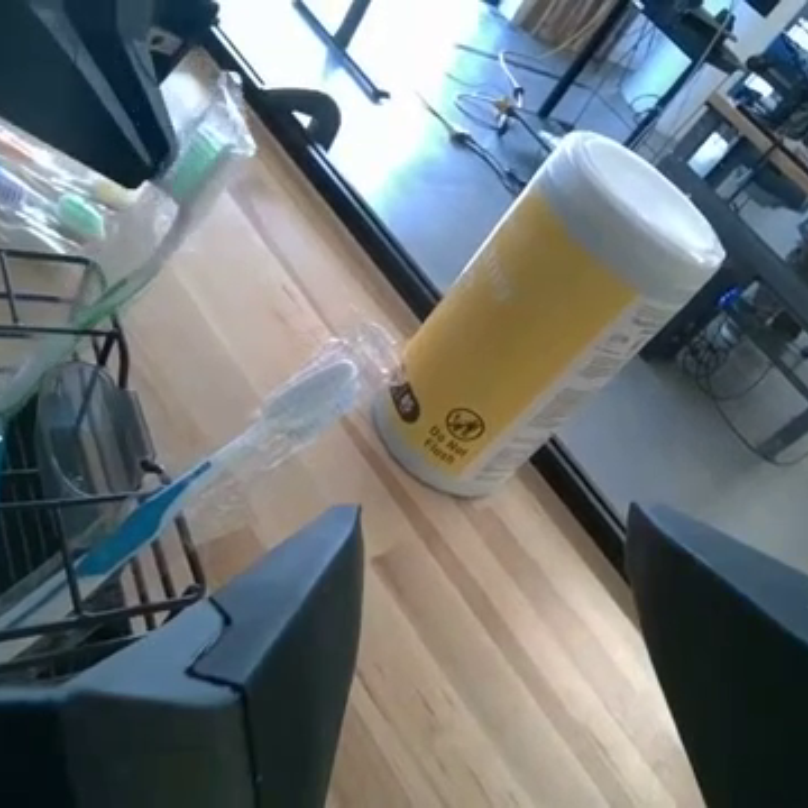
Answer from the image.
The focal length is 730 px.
From the camera's perspective, does the hand sit right or left of the wrapped blue toothbrush near (x=191, y=485)?
right

In the direction the gripper is pointing, would moving 2 inches leave the fingertips short of the wrapped blue toothbrush near (x=191, y=485)? Write 1 for yes and 0 for no.
1

